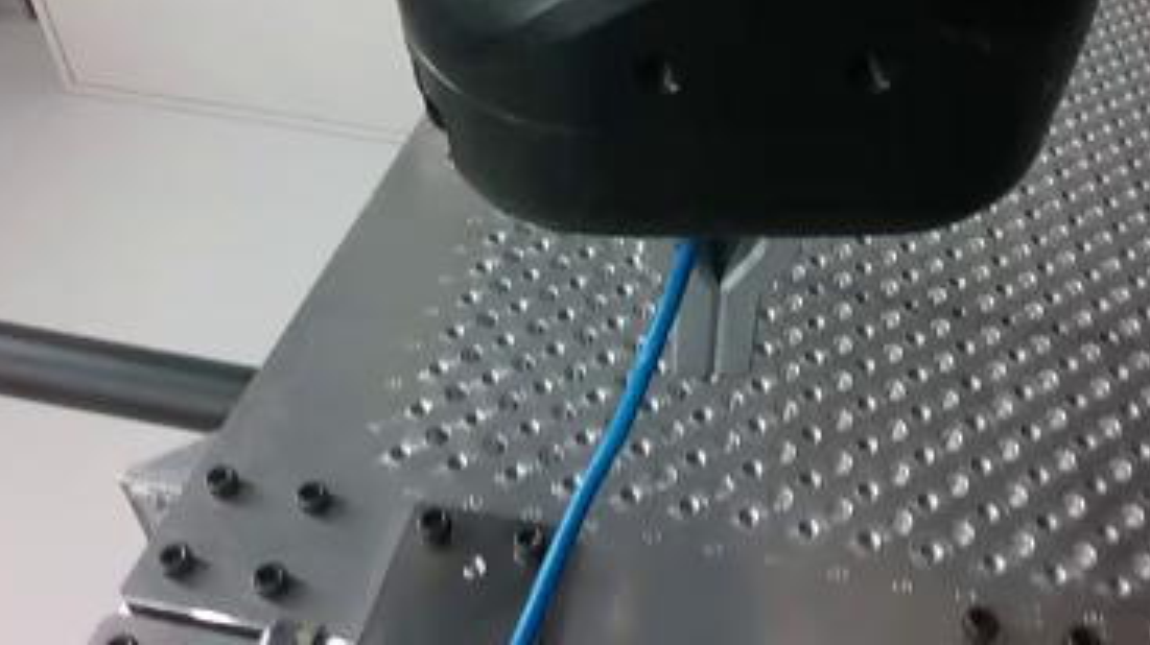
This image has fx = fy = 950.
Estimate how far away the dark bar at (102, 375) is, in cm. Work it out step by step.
Real size ≈ 2.9 cm
Edge pixels: (96, 412), (109, 341)
Apparent size = √((109 - 96)² + (412 - 341)²) = 72 px
Distance = focal length · real size / apparent size = 950 · 2.9 / 72 = 38.3 cm
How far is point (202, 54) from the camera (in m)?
1.565
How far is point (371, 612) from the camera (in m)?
0.280
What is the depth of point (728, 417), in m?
0.350
